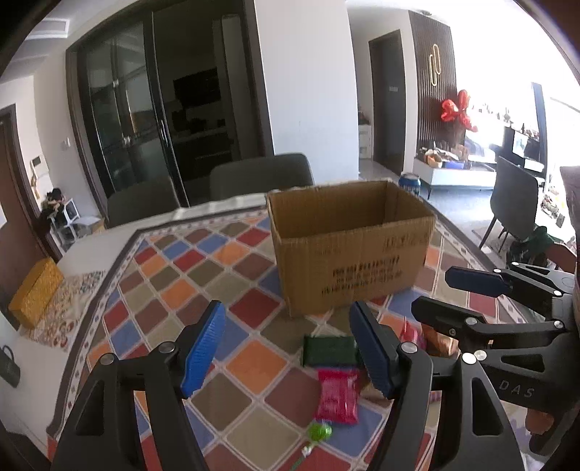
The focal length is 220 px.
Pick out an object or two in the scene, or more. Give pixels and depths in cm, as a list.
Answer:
- low white cabinet [453, 174]: 190.5 cm

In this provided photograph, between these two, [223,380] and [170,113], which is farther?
[170,113]

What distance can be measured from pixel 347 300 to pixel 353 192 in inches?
7.40

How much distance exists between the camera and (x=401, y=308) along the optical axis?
326 millimetres

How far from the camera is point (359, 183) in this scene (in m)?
0.371

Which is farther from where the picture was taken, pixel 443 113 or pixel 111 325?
pixel 443 113

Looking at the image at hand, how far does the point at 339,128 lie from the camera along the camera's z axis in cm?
132.9

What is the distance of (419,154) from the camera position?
207.6 centimetres

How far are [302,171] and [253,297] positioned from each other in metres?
0.543

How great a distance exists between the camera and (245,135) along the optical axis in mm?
1467

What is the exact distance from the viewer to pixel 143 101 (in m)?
1.107

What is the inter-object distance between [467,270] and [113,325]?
568 mm

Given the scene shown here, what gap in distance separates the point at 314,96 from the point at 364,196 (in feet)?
3.855

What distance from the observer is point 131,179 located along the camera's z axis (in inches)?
56.61

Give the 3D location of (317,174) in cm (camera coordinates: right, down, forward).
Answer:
(21.0, -51.2, 151.2)

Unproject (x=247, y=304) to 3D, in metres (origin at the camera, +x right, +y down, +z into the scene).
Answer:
(-0.070, 0.101, 0.374)

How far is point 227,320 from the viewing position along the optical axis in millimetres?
351
